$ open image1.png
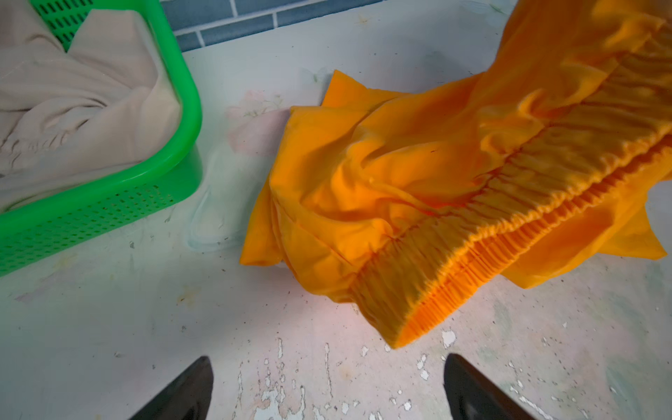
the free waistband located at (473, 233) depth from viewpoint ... 13.1 cm.
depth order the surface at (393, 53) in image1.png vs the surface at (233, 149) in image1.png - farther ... The surface at (393, 53) in image1.png.
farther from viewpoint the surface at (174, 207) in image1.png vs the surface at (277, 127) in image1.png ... The surface at (277, 127) in image1.png.
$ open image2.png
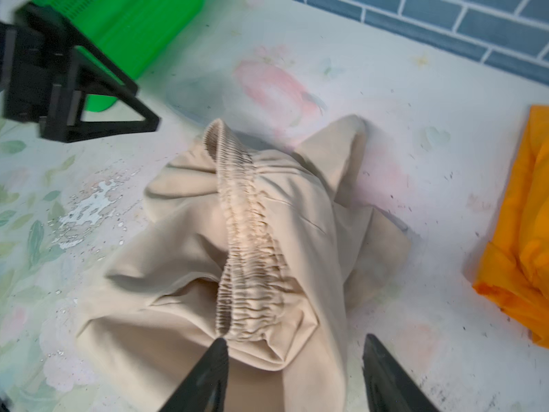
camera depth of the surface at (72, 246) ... 34.3 cm.
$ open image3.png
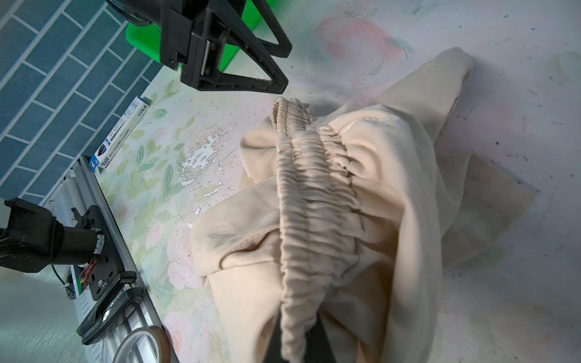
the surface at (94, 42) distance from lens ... 48.0 cm.
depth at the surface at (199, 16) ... 15.5 cm.
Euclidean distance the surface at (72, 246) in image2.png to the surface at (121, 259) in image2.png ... 18.2 cm.
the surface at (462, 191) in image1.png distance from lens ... 15.3 cm.
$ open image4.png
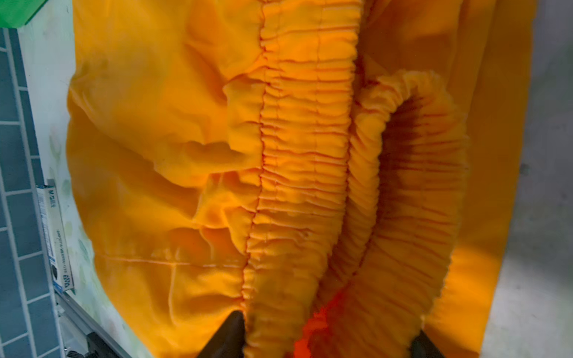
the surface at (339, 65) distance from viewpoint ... 8.1 cm.
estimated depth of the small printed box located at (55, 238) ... 50.2 cm.
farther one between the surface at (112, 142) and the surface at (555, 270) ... The surface at (112, 142).
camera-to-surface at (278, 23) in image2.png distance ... 44.8 cm.
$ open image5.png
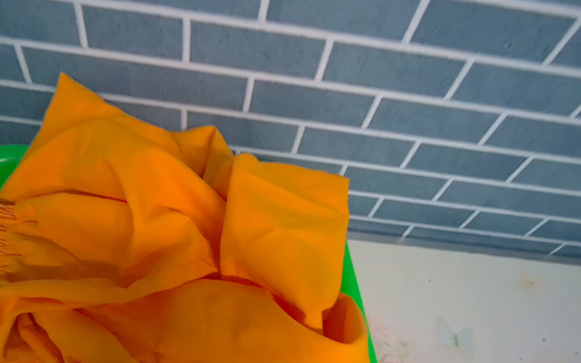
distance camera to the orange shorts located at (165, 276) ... 22.9 cm.
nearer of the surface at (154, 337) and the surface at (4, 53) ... The surface at (154, 337).
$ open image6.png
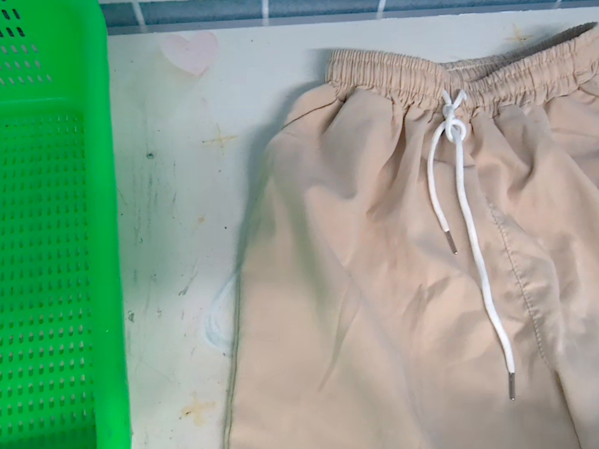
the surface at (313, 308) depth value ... 33.8 cm.
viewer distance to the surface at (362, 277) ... 35.1 cm.
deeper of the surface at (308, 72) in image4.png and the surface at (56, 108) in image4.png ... The surface at (56, 108) in image4.png.
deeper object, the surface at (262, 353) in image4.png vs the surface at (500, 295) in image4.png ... The surface at (500, 295) in image4.png.
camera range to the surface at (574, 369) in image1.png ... 24.5 cm.
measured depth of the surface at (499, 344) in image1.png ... 24.6 cm.
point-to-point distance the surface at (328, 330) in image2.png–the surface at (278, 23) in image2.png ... 49.7 cm.
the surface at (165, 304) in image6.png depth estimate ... 33.5 cm.
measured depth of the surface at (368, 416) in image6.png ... 30.6 cm.
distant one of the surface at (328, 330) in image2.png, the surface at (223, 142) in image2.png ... The surface at (223, 142) in image2.png.
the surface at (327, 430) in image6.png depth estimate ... 30.0 cm.
